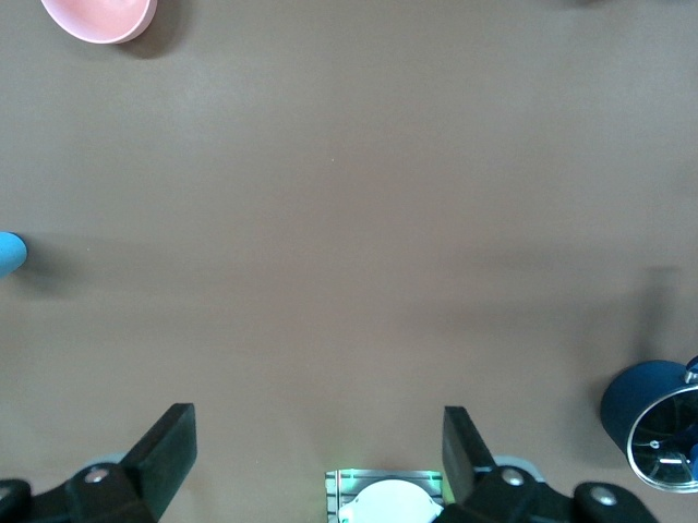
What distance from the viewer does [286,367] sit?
0.660 meters

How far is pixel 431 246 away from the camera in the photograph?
1.957 feet

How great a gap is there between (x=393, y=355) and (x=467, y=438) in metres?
0.532

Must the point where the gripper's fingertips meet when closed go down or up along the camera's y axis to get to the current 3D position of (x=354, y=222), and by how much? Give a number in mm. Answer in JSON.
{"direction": "up", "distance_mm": 116}

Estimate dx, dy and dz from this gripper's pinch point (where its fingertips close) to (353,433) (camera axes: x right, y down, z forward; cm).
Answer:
(1.4, 21.8, 52.4)

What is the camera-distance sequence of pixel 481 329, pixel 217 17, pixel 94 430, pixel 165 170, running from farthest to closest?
1. pixel 94 430
2. pixel 481 329
3. pixel 165 170
4. pixel 217 17

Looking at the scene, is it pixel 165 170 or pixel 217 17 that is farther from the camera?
pixel 165 170

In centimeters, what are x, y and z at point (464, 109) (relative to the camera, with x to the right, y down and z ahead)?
(14.5, -19.9, 54.5)

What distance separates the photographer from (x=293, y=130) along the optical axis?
560 millimetres

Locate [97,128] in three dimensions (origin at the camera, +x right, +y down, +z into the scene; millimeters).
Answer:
(-347, -185, 571)

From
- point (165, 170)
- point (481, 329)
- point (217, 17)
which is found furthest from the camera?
point (481, 329)

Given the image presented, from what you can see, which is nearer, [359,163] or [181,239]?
[359,163]

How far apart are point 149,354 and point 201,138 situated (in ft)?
1.139

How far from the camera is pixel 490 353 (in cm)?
63.8

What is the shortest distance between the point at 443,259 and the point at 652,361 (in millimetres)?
356

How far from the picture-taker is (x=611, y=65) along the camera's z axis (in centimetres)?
52.3

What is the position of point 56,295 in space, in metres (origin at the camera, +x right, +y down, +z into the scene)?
(-0.455, 0.050, 0.644)

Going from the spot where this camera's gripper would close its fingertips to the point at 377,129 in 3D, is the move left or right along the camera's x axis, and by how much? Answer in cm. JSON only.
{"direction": "right", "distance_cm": 4.5}

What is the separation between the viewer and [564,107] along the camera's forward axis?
0.538 m

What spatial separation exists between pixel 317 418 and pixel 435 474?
22.1 centimetres

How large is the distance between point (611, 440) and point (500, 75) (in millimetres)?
588

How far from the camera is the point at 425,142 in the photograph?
0.558 metres

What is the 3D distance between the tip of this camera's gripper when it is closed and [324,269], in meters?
0.453

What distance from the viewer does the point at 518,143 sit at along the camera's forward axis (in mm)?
553

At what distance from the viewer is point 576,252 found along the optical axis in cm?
58.9

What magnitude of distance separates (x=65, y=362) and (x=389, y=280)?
53.7 cm
